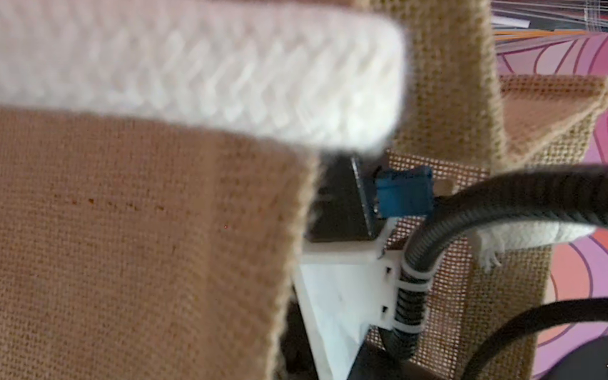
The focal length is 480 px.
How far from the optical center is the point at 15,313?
137 mm

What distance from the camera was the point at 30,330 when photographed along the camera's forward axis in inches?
5.24

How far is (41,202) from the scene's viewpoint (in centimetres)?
13.3

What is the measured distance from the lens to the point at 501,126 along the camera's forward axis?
136 mm

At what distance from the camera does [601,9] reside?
2.370 ft

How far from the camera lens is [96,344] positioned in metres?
0.118

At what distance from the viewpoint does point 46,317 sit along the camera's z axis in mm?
129
